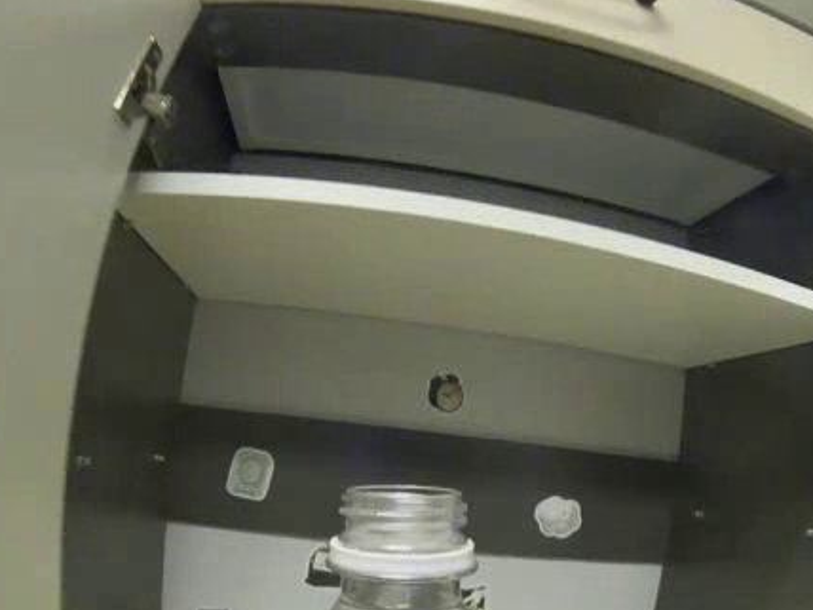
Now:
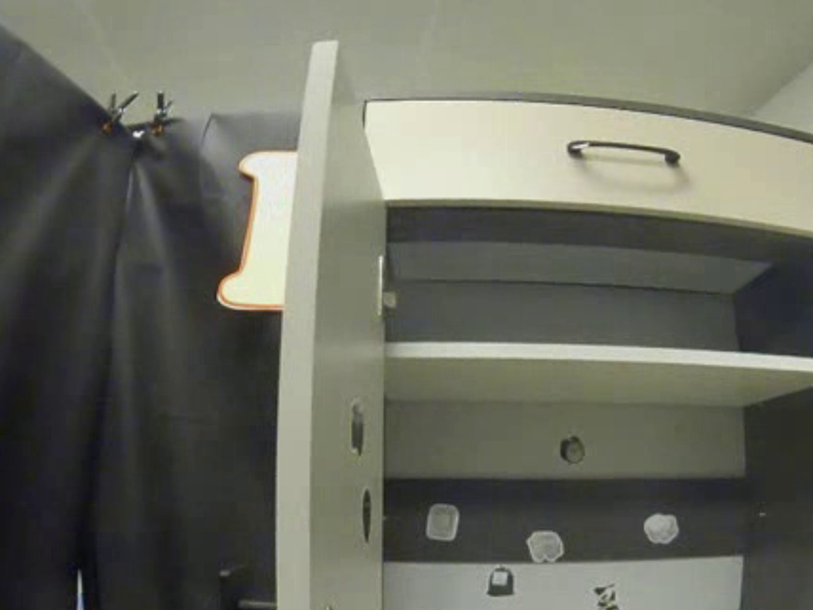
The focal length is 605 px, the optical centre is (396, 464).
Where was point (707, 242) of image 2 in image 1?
[680, 115]
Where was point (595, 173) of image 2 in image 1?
out of view
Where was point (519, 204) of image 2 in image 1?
[406, 6]
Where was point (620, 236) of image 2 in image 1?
[555, 89]
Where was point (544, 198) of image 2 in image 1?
[445, 2]
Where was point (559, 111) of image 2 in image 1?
out of view
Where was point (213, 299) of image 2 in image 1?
hidden
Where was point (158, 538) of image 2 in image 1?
out of view
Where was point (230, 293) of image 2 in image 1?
hidden
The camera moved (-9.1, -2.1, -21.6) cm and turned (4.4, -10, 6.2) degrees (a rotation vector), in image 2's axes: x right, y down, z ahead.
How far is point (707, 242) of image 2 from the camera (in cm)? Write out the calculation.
In image 1: (680, 115)
Lens distortion: too large to triangulate
Depth by eye ≈ 54.7 cm
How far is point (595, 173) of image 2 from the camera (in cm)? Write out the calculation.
In image 1: out of view, so can't triangulate
Depth by eye ≈ 49.2 cm
